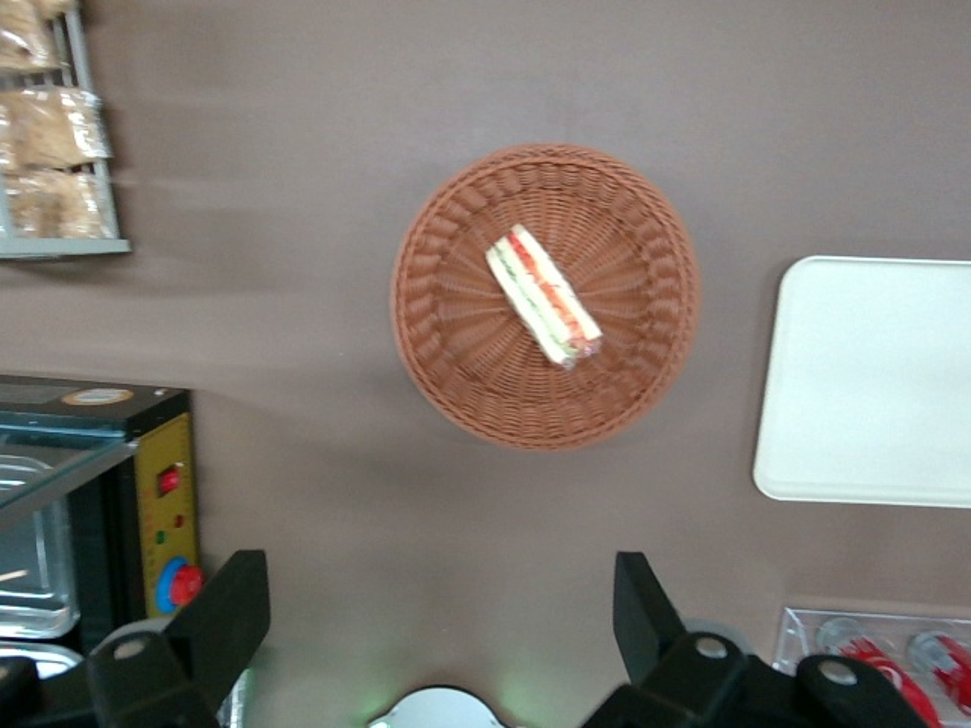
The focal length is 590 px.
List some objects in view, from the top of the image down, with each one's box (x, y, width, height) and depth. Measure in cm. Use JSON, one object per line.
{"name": "gray wire rack", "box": [0, 9, 130, 250], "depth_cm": 55.8}
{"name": "packaged bread", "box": [0, 86, 109, 82], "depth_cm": 55.9}
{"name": "brown wicker basket", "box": [391, 144, 308, 306], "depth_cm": 58.9}
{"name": "packaged bread", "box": [38, 170, 73, 68], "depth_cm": 57.1}
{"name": "wrapped sandwich", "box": [5, 170, 106, 68], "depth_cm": 56.5}
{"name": "packaged bread", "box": [5, 174, 56, 64], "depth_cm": 56.4}
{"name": "wrapped sandwich", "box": [486, 224, 116, 145], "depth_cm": 51.8}
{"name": "white tray", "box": [754, 256, 217, 252], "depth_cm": 62.1}
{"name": "black yellow toaster oven", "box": [0, 376, 202, 278], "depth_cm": 54.9}
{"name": "clear plastic bin", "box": [0, 455, 79, 185], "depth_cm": 59.5}
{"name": "clear plastic bin", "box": [774, 608, 197, 120], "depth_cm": 68.3}

